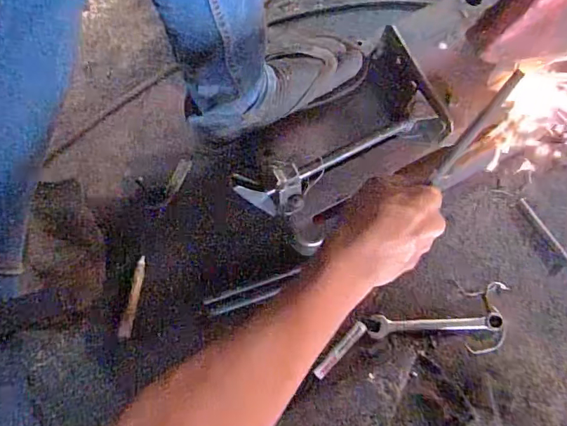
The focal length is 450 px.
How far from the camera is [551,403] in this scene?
2.125 feet

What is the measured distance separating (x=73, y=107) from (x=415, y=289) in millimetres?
618

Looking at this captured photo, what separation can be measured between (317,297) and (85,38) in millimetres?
666

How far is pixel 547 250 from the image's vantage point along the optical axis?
68.8cm

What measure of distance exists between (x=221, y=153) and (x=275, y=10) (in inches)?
11.15

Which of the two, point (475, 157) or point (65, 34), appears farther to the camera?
point (475, 157)

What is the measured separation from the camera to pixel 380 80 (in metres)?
0.647

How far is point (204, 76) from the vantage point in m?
0.515

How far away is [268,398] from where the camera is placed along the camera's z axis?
0.305 meters

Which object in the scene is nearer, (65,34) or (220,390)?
(220,390)

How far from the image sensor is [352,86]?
0.658 meters

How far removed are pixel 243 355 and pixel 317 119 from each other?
1.398ft

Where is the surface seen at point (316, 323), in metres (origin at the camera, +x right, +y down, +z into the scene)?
(0.025, 0.083, 0.340)

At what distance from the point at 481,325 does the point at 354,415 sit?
23.3 centimetres

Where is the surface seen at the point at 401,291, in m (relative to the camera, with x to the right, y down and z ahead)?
(0.181, 0.119, 0.688)

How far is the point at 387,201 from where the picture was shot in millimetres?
374

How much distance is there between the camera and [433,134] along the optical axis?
613mm

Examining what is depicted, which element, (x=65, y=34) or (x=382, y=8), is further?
(x=382, y=8)

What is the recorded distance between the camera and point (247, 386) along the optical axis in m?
0.308

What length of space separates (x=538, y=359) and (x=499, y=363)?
5.7 centimetres

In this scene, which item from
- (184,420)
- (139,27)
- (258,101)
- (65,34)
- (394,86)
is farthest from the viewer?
(139,27)

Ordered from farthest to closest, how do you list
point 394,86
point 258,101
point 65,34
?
point 394,86 > point 258,101 > point 65,34

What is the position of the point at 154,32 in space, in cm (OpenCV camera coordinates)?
(-22.6, -31.4, 78.6)
